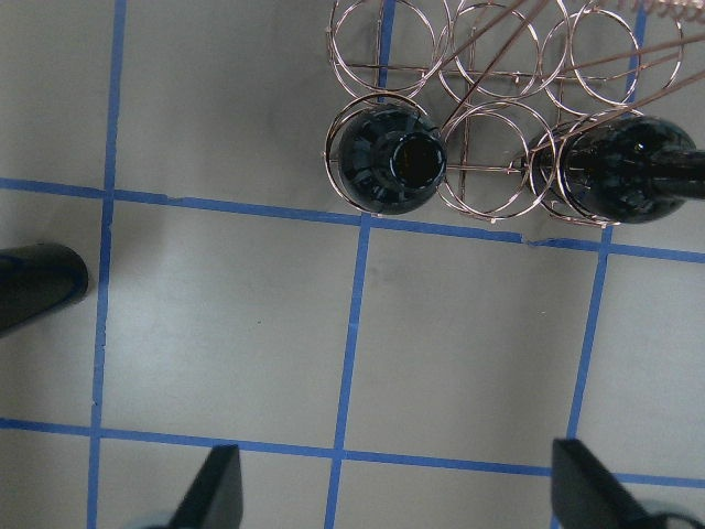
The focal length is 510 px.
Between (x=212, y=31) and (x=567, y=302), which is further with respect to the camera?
(x=567, y=302)

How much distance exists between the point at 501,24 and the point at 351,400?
38.6 centimetres

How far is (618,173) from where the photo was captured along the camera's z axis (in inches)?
11.90

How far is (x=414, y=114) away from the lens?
32.1 centimetres

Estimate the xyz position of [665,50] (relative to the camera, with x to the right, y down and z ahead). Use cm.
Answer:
(29.0, -19.9, 47.8)

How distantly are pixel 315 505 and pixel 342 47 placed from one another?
1.486 feet

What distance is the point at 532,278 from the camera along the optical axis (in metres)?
0.500

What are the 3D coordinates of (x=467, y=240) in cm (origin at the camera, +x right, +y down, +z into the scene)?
(10.5, -2.0, 49.3)

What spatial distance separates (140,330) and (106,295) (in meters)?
0.046

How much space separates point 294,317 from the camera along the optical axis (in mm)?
499

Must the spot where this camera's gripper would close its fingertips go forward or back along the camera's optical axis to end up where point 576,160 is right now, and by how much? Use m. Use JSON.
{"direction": "forward", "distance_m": 0.188}

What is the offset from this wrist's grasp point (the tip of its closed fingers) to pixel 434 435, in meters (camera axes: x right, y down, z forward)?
(0.066, 0.118, 0.360)

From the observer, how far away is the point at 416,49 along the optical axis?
46.8 centimetres

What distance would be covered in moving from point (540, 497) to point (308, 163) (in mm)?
417

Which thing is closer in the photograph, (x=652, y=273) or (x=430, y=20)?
(x=430, y=20)

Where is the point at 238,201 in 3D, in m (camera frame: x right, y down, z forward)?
(-0.114, -0.057, 0.483)

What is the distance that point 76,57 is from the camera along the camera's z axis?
0.461m

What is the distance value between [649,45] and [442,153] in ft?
1.226

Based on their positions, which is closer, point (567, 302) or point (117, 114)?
point (117, 114)

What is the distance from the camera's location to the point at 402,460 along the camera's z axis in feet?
1.713

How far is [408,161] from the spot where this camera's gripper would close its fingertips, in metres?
0.127

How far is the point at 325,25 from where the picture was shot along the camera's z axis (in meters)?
0.464

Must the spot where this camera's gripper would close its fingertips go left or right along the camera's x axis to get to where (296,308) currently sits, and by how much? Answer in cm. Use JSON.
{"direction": "left", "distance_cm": 7.2}

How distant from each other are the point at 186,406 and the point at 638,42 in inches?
22.00

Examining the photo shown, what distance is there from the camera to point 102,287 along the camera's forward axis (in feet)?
1.609
